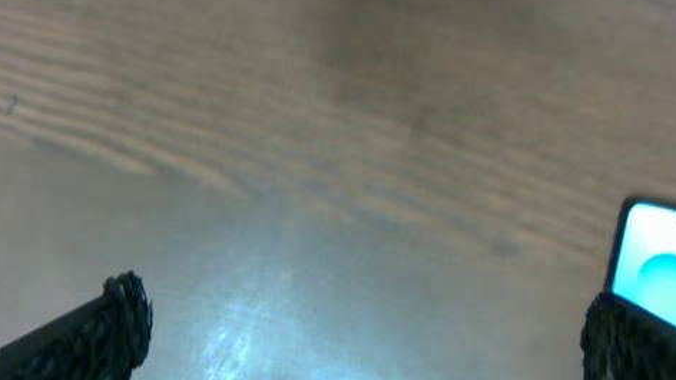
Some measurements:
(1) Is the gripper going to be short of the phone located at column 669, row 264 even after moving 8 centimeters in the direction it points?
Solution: yes
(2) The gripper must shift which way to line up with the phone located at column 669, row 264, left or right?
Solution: right
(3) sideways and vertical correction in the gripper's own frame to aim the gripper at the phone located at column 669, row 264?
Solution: 20.1 centimeters right, 12.6 centimeters down
